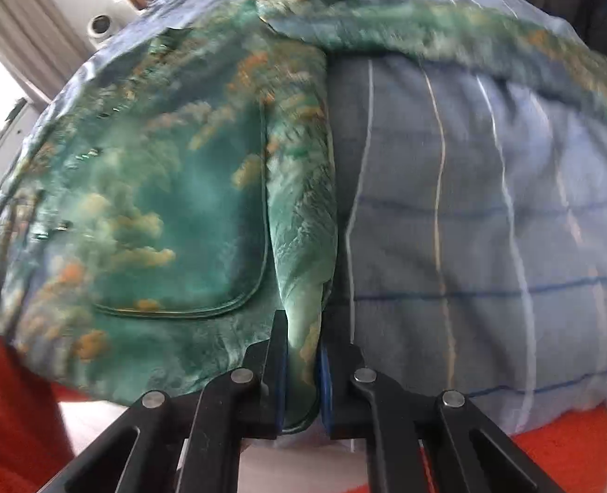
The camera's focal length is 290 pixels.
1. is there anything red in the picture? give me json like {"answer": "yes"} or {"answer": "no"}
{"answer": "yes"}
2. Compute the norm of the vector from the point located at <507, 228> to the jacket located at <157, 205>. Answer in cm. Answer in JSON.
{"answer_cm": 21.0}
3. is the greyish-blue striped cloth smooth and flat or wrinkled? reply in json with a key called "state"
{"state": "wrinkled"}
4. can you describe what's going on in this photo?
a gripper with dark jaws is right up against a piece of green patterned fabric with orange and yellowish blotches, which looks like a garment with a pocket and piped edges. next to it is greyish-blue cloth with white, yellowish and dark blue stripes. there's some red material at the bottom corners and a small white object in the blurry background at the top left.
